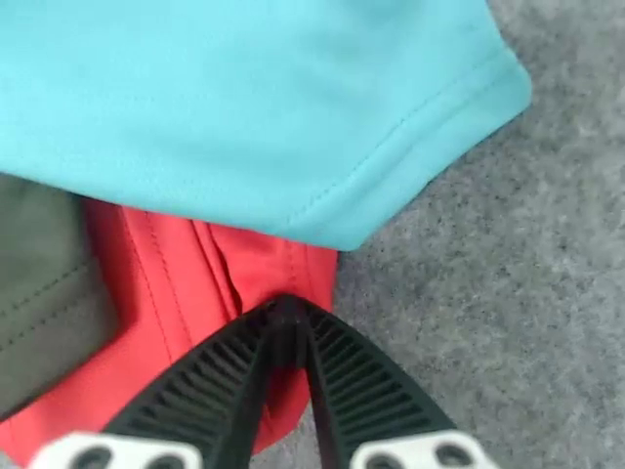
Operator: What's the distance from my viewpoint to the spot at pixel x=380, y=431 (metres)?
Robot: 0.08
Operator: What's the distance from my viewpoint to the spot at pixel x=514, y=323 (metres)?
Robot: 0.13
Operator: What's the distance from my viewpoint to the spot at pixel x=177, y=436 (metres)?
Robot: 0.08
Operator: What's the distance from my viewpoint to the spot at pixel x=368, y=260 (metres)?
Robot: 0.14
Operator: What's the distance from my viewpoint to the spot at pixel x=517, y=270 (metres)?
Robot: 0.14
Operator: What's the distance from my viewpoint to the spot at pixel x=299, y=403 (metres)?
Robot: 0.12
